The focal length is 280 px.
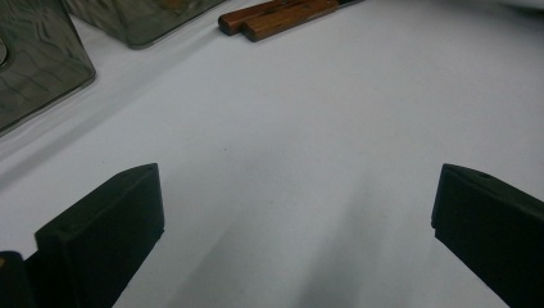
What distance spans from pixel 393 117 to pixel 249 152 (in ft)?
0.323

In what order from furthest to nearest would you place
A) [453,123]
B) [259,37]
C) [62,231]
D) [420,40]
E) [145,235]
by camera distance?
[420,40] → [259,37] → [453,123] → [145,235] → [62,231]

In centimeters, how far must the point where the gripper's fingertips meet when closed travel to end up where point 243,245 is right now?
4.2

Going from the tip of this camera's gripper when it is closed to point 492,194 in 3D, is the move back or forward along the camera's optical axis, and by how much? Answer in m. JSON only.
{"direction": "back", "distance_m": 0.049}

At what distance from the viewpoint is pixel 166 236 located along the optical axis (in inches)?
4.87

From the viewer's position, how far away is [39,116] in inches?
6.14

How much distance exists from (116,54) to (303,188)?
160mm

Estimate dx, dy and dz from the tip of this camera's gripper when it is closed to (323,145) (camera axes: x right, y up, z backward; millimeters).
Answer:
(21, 13, -49)

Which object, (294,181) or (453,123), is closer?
(294,181)

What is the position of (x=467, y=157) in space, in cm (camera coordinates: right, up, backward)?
(11.9, -0.2, -16.8)

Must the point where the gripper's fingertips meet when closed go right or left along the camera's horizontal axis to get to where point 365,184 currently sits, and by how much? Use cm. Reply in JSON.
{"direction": "right", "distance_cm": 4.0}

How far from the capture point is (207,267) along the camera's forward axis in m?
0.118

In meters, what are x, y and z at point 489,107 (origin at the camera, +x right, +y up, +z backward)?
(0.156, 0.034, -0.198)

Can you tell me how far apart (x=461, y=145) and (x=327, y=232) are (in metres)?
0.110

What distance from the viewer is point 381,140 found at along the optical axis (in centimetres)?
17.0

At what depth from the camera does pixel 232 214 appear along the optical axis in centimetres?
13.3

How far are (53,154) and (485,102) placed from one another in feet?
0.911

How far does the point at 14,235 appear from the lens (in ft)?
0.387

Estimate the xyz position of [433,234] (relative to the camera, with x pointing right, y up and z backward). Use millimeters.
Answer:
(79, -39, -136)

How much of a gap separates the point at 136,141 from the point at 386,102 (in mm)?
160

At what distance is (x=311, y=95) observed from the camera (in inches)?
7.37

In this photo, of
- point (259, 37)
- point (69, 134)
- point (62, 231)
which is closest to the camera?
point (62, 231)

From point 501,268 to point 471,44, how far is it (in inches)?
10.04

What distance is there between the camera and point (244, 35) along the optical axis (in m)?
0.221

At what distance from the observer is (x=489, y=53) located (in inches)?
9.48

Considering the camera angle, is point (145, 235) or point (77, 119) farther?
point (77, 119)

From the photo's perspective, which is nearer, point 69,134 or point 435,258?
point 435,258
